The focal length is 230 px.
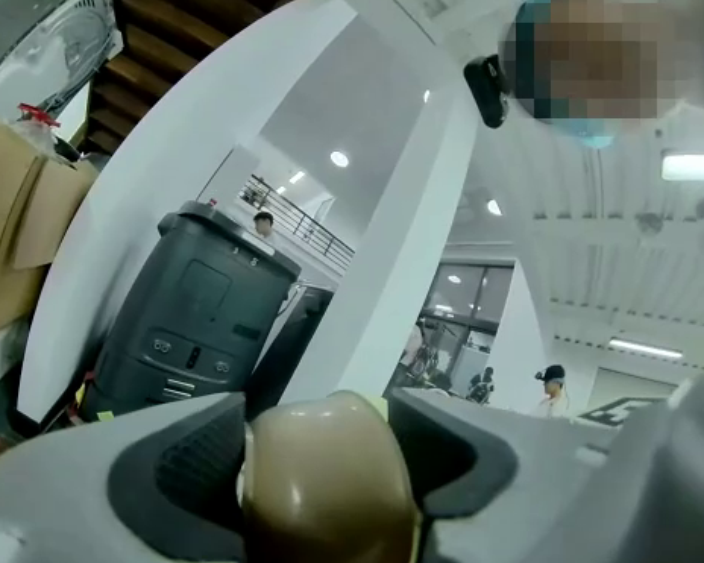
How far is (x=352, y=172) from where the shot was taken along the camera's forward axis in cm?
533.0

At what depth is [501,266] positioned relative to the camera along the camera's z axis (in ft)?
18.456

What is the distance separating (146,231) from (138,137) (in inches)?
20.63

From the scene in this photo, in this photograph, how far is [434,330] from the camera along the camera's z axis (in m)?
6.183

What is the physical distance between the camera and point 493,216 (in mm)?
5244

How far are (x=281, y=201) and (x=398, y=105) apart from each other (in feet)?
10.562

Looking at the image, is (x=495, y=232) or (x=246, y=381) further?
(x=495, y=232)

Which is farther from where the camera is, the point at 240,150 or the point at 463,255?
the point at 463,255

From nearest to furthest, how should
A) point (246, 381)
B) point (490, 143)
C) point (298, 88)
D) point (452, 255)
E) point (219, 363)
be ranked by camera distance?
1. point (219, 363)
2. point (246, 381)
3. point (490, 143)
4. point (298, 88)
5. point (452, 255)

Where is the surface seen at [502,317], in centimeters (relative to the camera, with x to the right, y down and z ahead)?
(353.7, 82.6, 492.8)

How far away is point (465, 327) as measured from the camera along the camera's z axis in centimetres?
567.1

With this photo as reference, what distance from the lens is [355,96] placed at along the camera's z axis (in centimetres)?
361.1

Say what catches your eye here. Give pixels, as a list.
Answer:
- bowl [325,504]

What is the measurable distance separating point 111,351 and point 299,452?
0.905 metres

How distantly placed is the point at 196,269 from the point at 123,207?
0.302 m

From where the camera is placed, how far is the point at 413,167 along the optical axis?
91.9 centimetres

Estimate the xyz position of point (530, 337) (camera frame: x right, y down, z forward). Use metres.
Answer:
(3.856, 1.169, 4.308)

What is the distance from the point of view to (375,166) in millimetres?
5022
